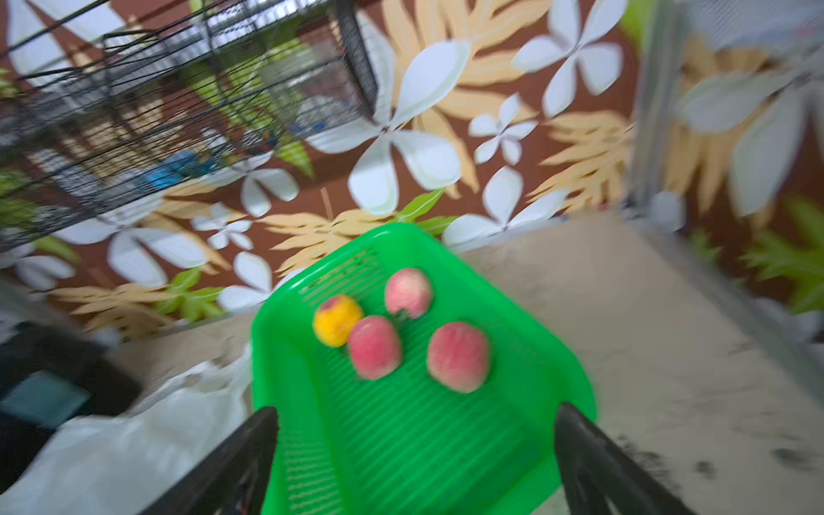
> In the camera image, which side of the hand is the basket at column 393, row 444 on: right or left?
left
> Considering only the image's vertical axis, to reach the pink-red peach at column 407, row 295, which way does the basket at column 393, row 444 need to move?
up
